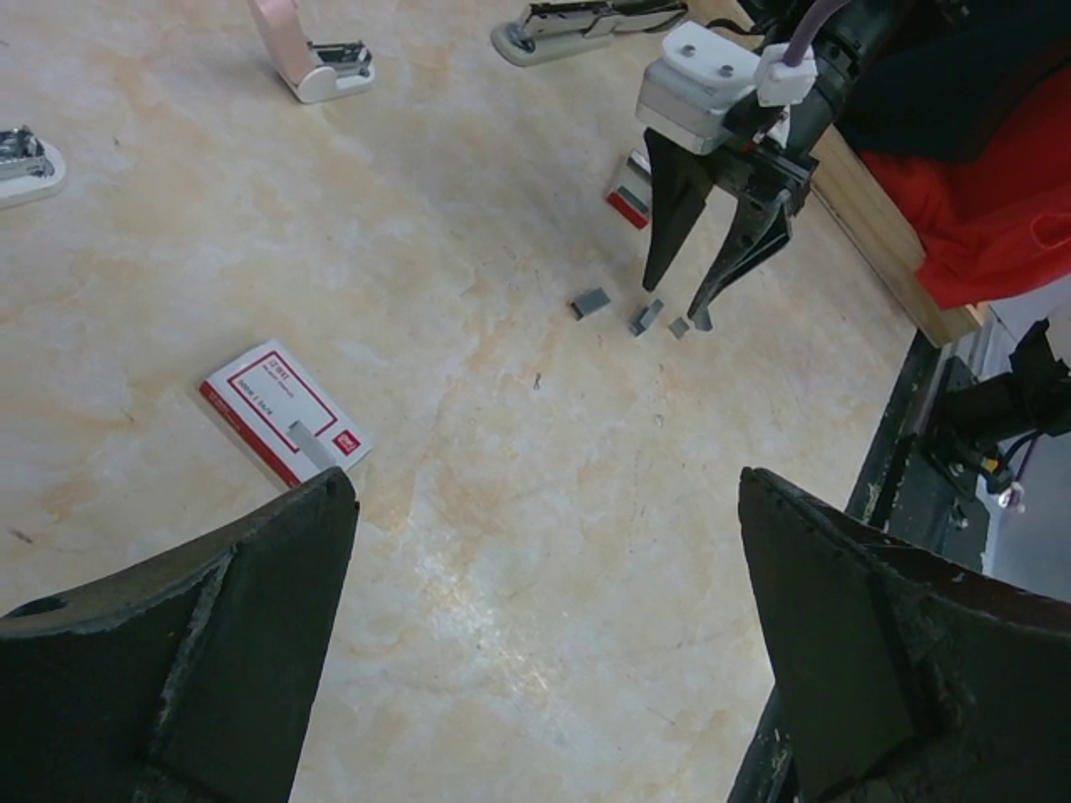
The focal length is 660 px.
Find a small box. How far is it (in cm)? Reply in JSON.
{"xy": [261, 393], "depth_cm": 28.3}
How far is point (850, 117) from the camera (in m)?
0.68
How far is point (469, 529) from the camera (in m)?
0.33
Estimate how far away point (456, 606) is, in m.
0.31
